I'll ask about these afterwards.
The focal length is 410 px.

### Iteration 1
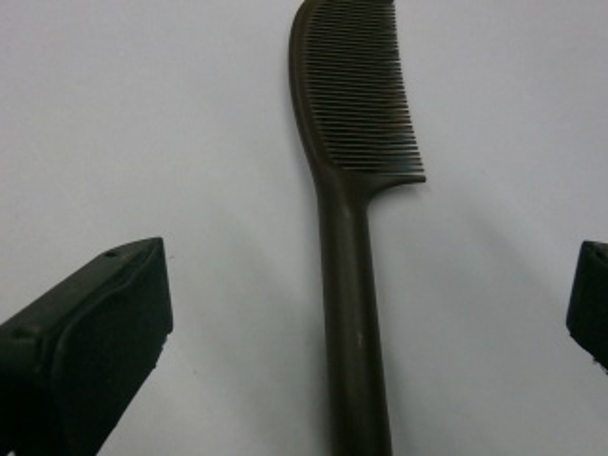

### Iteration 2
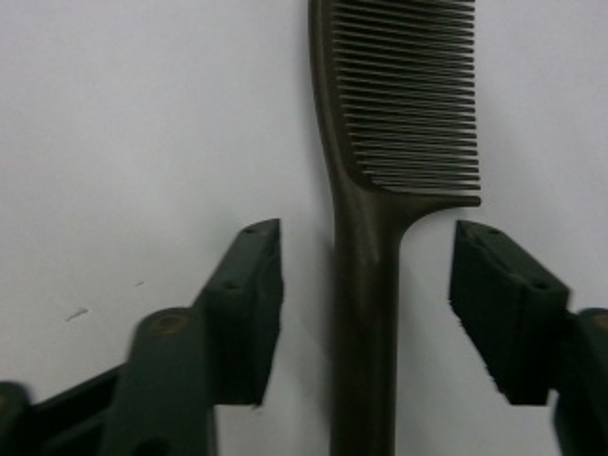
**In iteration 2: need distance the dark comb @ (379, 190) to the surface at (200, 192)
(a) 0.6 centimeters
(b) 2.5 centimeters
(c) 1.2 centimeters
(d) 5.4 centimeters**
(d)

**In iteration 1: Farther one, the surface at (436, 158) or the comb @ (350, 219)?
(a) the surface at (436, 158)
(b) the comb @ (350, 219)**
(a)


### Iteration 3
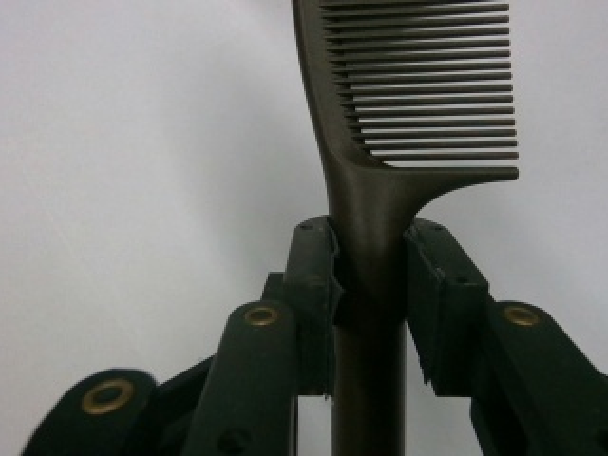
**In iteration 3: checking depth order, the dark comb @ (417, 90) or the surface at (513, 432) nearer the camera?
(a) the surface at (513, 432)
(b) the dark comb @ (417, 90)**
(a)


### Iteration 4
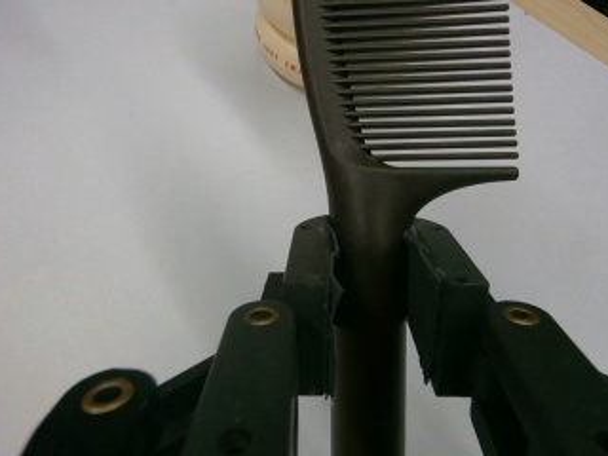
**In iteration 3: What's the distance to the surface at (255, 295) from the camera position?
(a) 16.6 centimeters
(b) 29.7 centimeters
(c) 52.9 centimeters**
(a)

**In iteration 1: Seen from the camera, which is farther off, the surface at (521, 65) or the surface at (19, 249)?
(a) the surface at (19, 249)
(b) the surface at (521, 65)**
(b)

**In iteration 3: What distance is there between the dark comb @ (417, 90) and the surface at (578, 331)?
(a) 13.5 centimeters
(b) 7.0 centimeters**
(a)

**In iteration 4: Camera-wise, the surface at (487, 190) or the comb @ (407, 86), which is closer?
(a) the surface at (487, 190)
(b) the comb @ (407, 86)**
(b)

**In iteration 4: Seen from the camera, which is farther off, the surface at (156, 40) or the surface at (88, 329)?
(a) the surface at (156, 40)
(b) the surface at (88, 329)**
(a)

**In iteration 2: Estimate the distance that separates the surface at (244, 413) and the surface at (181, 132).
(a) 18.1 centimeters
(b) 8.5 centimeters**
(b)

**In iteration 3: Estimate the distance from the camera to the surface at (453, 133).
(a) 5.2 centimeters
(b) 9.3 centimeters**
(b)

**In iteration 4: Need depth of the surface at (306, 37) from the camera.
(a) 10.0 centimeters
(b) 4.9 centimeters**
(a)

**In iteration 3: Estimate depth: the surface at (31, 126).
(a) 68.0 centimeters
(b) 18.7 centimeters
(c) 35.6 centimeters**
(b)

